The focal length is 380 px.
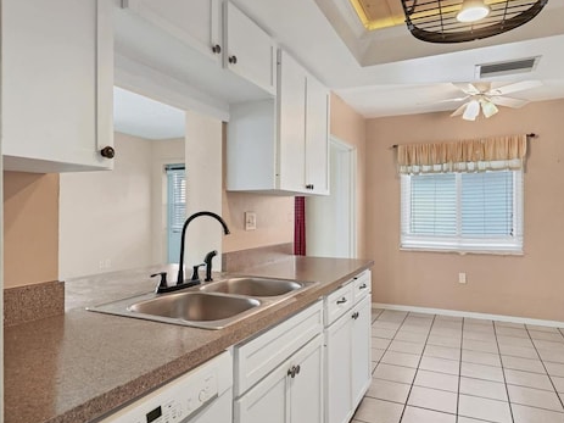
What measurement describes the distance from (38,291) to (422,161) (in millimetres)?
4275

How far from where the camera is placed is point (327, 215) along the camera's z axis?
15.6 feet

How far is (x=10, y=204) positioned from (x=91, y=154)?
32 cm

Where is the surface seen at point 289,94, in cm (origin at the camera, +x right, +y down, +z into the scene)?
(5, -69, 224)

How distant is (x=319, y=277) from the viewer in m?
2.04

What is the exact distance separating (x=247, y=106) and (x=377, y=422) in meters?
2.07

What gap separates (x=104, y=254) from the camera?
5036 mm

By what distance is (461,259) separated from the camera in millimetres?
4531

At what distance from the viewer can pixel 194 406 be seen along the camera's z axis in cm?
99

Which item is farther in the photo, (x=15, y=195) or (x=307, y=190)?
(x=307, y=190)

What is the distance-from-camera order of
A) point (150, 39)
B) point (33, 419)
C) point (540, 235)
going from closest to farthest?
point (33, 419) < point (150, 39) < point (540, 235)

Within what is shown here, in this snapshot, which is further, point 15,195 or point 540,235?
point 540,235

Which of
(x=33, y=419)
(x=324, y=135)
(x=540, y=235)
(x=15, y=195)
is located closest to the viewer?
(x=33, y=419)

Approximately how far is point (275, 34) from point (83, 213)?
12.5 ft

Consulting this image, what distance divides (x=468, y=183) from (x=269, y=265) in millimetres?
3144

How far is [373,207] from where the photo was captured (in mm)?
4953

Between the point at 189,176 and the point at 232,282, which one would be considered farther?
the point at 189,176

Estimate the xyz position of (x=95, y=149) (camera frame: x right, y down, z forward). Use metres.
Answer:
(-0.53, -0.18, 1.11)

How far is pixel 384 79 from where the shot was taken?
2828 mm

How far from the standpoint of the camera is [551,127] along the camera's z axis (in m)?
4.07

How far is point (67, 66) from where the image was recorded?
3.39 ft

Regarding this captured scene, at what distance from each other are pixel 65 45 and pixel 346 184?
3786 mm

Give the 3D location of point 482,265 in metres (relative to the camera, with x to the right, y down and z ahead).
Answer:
(2.40, 0.64, 4.42)
